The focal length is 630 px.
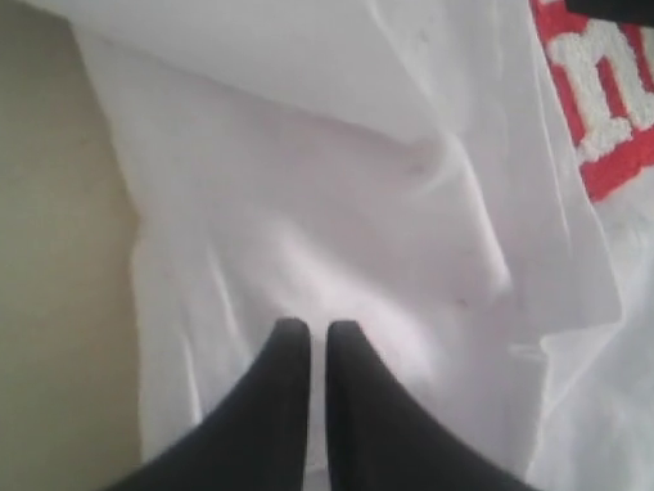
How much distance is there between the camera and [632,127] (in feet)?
0.74

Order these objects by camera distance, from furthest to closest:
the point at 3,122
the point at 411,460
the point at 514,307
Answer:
the point at 514,307, the point at 3,122, the point at 411,460

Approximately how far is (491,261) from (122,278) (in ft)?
0.33

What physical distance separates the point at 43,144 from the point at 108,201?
0.059 feet

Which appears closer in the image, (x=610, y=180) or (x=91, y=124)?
(x=91, y=124)

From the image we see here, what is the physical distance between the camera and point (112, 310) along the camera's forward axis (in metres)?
0.14

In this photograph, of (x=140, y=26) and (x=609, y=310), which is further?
(x=609, y=310)

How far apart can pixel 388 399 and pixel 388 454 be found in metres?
0.01

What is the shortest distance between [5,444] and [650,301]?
199 millimetres

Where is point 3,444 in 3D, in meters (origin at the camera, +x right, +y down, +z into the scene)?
(-0.065, 0.040, 0.131)

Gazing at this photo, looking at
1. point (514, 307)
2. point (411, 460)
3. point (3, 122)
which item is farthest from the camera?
point (514, 307)

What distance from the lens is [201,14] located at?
0.15m

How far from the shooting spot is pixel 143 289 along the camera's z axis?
0.478ft

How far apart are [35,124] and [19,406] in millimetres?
60

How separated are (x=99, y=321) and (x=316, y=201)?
0.06 meters

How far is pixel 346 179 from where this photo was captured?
0.17 m

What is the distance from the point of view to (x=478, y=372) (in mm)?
180

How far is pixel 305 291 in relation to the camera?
0.16m

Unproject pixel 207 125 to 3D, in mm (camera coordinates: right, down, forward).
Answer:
(-29, -29, 154)

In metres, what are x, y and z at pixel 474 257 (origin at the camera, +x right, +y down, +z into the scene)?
(0.042, 0.003, 0.178)

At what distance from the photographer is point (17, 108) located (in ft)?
0.45

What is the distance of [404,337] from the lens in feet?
0.56

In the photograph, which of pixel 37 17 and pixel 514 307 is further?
pixel 514 307
